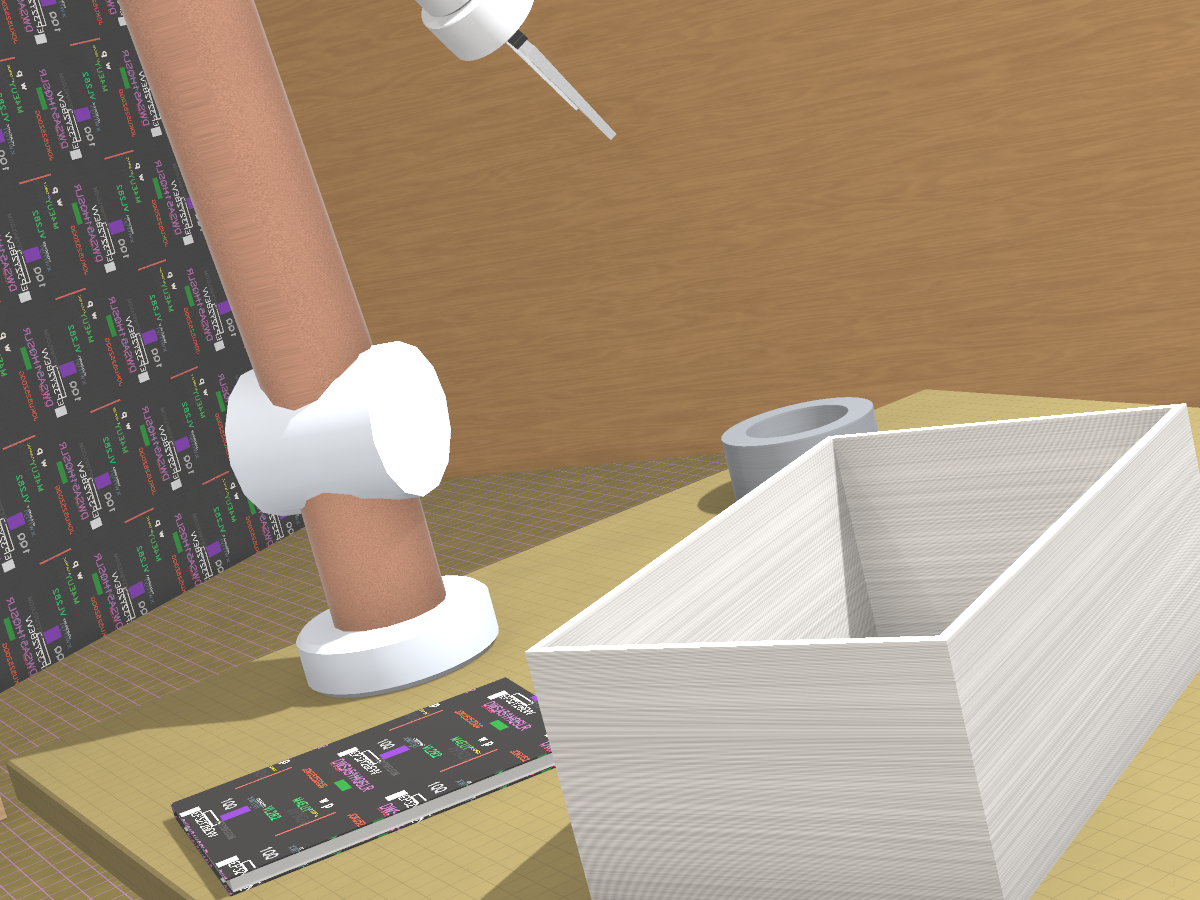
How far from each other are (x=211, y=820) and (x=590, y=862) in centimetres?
28.6

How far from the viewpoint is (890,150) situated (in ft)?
14.618

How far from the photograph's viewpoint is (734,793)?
864mm

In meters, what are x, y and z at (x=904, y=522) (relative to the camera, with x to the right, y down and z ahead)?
(0.164, 0.039, 1.124)

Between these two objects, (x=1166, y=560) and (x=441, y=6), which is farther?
(x=441, y=6)

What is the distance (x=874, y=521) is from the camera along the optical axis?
1134mm

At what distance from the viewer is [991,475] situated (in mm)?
1087

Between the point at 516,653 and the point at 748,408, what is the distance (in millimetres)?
3579

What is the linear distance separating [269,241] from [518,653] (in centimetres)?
29.7

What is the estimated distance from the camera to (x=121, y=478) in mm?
4783

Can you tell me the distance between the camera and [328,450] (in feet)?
4.138

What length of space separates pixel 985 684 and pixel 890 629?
13.36 inches

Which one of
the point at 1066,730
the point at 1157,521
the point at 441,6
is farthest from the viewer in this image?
the point at 441,6

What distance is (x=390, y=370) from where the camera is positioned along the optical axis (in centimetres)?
127.5

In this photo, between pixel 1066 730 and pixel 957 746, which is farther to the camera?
pixel 1066 730

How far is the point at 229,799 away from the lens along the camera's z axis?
1.144 metres

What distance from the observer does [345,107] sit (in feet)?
17.029

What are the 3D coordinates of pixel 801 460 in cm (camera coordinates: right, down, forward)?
(10.7, 0.6, 110.2)

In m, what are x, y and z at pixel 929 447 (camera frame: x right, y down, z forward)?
(0.174, -0.001, 1.101)

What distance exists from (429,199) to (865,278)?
3.858ft

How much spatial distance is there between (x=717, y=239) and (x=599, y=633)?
3.862 metres

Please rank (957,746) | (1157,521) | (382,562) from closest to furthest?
1. (957,746)
2. (1157,521)
3. (382,562)

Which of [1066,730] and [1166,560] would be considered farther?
[1166,560]
